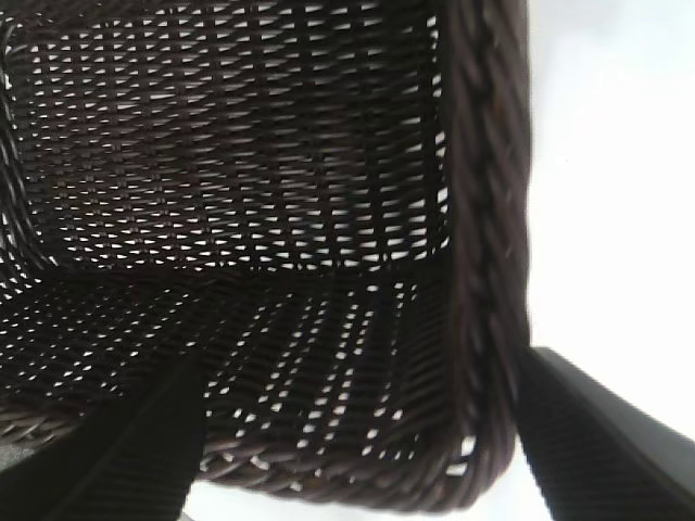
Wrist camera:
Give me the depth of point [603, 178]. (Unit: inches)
10.7 in.

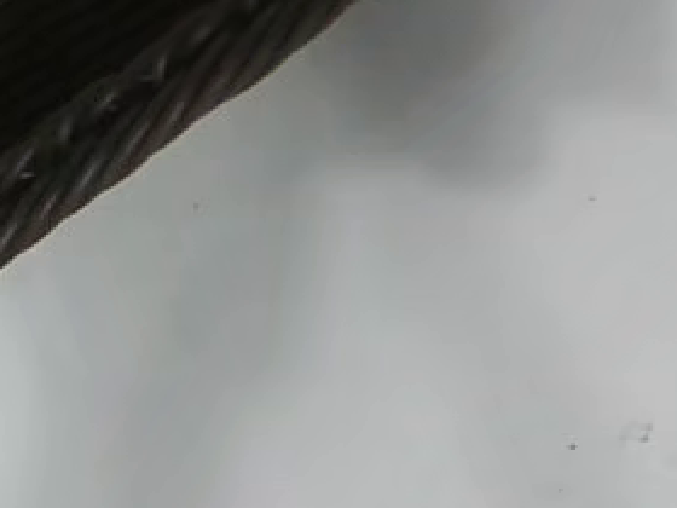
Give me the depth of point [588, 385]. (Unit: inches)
11.5 in.

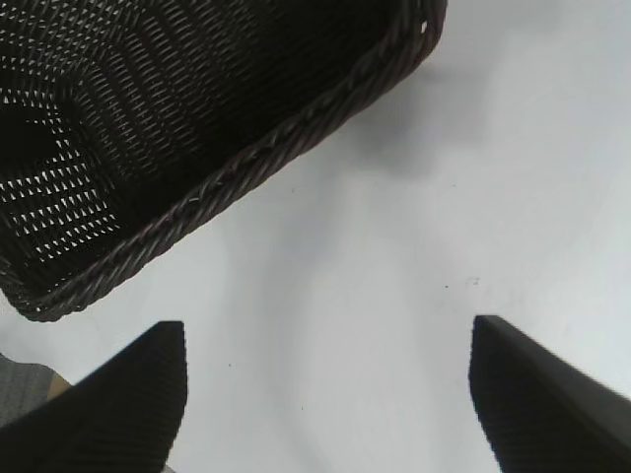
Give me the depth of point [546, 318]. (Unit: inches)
10.8 in.

